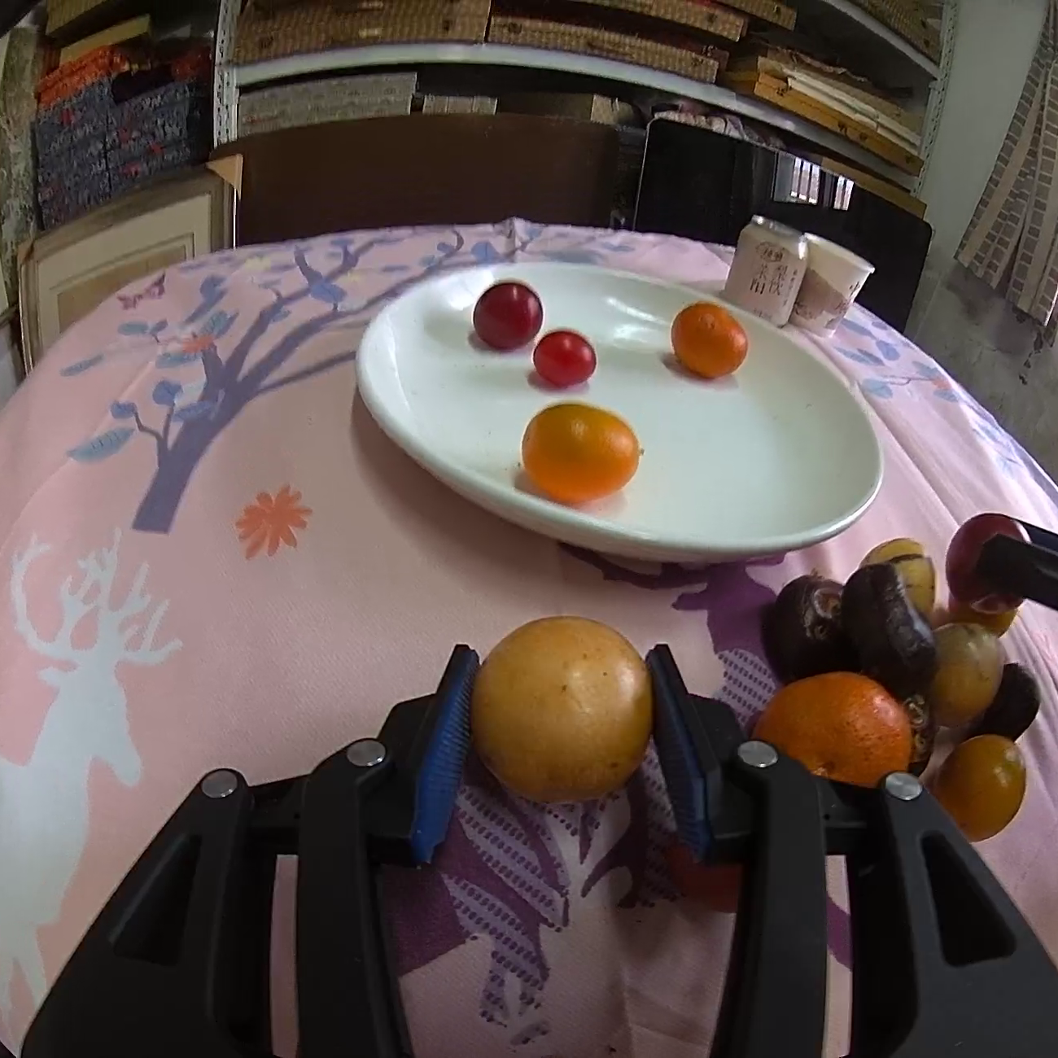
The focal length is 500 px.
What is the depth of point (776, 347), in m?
0.281
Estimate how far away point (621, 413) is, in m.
0.236
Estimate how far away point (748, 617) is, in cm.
16.9
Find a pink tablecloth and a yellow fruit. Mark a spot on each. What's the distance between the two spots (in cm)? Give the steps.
Pink tablecloth: pixel (242, 618), depth ≈ 13.9 cm
Yellow fruit: pixel (561, 707), depth ≈ 9.6 cm
Offset across the image ≈ 10.5 cm
Depth offset = 13.9 - 9.6 = 4.3 cm
Distance = √(offset across the image² + depth offset²) = √(10.5² + 4.3²) = 11.3 cm
